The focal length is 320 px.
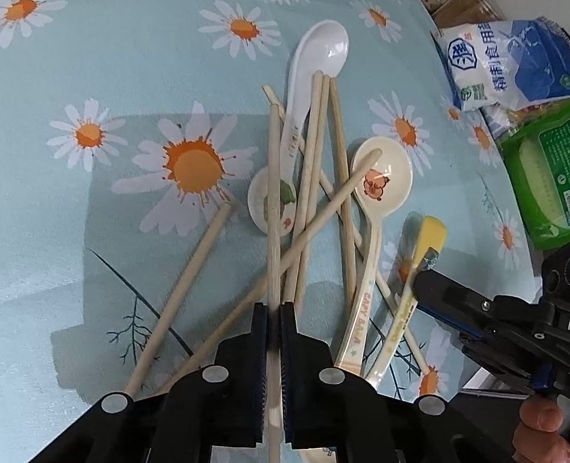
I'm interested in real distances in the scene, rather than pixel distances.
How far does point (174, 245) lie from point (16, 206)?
75 millimetres

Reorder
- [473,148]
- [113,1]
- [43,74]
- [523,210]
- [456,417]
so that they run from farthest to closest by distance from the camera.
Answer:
[523,210] → [473,148] → [113,1] → [43,74] → [456,417]

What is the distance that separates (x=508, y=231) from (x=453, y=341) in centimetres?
14.7

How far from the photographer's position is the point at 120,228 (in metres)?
0.121

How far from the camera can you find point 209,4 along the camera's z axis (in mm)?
166

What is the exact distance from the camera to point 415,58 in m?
0.257

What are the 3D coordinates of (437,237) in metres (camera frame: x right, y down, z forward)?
(0.096, 0.004, 0.187)

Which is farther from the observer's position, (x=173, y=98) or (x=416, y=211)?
(x=416, y=211)

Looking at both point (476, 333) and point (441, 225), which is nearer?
point (476, 333)

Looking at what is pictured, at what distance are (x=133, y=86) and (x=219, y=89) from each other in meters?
0.045

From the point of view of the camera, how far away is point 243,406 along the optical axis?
7.1 centimetres

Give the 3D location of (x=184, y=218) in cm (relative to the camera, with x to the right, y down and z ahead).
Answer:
(-4.3, -0.6, 13.4)

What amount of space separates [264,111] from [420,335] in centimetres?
16.1

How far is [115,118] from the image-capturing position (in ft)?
0.420

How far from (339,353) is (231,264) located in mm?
64

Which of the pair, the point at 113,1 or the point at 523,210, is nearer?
the point at 113,1

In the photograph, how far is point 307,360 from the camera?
0.087 m

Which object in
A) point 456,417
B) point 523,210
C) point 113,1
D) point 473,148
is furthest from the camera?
point 523,210

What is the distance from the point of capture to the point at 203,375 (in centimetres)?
7.6

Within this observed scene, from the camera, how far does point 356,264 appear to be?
167 mm

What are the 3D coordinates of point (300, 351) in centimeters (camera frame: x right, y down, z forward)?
(0.5, 3.5, 9.0)

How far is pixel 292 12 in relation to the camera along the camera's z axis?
197 mm

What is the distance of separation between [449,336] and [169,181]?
19.7cm
